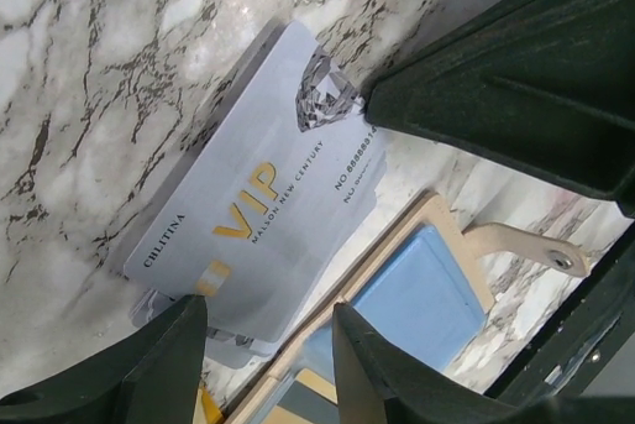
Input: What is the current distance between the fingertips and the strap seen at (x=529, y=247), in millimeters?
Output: 130
